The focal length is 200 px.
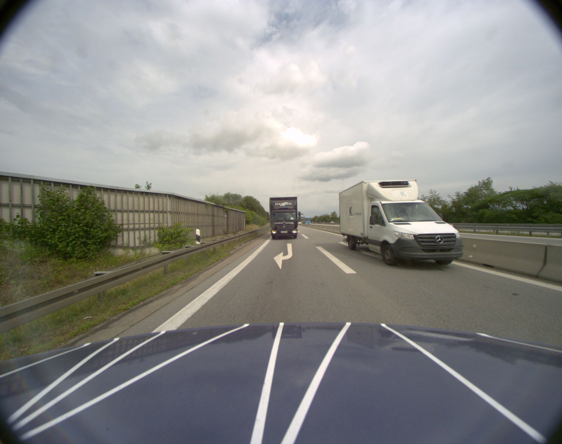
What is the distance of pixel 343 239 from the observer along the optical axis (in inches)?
447

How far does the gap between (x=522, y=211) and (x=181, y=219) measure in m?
57.9

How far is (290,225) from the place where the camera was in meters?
17.0

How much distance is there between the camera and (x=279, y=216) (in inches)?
718

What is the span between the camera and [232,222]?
20.5 metres

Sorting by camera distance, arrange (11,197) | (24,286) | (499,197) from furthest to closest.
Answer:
(499,197)
(11,197)
(24,286)

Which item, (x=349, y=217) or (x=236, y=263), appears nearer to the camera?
(x=236, y=263)

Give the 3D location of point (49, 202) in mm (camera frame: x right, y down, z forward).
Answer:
(-6759, -643, 5743)

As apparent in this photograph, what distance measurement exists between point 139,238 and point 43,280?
3.27m

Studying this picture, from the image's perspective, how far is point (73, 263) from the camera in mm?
5974

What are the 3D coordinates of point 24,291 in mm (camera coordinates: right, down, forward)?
(-6233, 1625, 4768)

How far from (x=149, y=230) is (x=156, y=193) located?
1676mm

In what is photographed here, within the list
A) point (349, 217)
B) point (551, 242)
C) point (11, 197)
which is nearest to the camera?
point (11, 197)

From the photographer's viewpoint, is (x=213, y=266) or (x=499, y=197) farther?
(x=499, y=197)

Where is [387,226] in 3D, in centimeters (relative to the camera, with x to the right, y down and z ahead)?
(412, 8, 772)

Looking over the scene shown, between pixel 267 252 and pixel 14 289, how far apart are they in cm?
821

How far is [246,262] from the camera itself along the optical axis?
8189 millimetres

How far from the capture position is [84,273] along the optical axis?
6088 mm

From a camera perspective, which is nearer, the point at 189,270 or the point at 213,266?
the point at 189,270

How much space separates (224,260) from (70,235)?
487cm

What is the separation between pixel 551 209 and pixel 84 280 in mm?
60111

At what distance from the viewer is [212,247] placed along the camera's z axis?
8704mm

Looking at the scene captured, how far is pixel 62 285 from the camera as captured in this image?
541 cm
